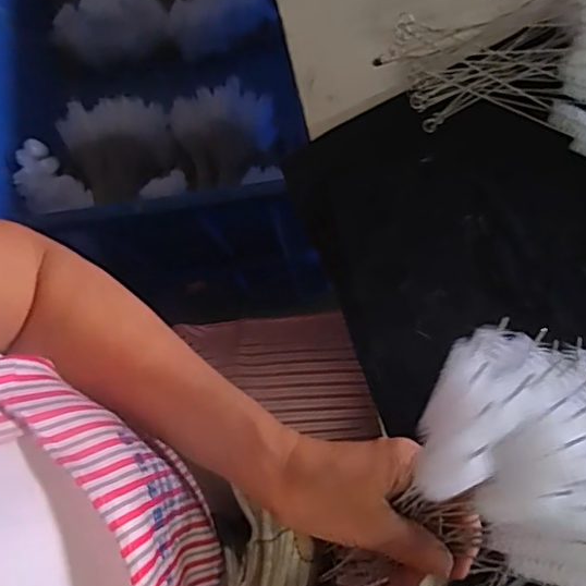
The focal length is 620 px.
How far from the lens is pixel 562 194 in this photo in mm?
476

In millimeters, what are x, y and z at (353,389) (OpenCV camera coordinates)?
(52, 82, 518)

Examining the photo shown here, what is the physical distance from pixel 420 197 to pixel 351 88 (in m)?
0.116

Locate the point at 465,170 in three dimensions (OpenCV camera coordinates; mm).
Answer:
(139, -97, 484)

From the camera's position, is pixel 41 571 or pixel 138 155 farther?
pixel 138 155

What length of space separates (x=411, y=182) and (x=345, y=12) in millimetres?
175

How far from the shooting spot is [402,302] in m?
0.465

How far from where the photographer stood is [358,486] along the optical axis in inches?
12.40

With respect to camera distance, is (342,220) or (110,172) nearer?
(342,220)

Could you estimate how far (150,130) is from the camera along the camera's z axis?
89.1 centimetres

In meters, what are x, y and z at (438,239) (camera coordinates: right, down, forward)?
(0.113, -0.041, 0.468)

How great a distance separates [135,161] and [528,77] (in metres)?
0.606

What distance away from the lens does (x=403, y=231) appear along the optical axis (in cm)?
47.0

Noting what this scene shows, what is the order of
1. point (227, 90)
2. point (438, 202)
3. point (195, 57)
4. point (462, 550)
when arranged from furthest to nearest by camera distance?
1. point (195, 57)
2. point (227, 90)
3. point (438, 202)
4. point (462, 550)

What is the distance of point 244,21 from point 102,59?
232 mm

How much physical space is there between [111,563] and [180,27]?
898mm

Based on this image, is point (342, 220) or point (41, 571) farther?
point (342, 220)

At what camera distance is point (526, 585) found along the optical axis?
0.386m

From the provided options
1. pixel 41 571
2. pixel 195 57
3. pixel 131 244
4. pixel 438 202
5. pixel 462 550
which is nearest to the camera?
pixel 41 571

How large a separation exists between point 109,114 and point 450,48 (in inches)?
21.16

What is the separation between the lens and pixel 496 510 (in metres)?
0.280

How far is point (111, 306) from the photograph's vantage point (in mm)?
368

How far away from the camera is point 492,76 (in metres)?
0.490
